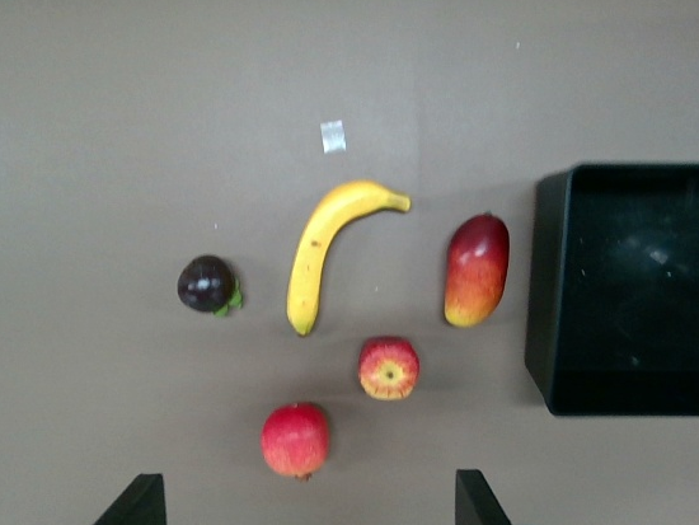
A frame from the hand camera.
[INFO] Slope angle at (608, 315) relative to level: 0 degrees
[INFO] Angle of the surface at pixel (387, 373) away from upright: 82 degrees
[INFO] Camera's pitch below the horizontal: 84 degrees
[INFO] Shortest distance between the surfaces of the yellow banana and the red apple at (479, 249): 5 centimetres
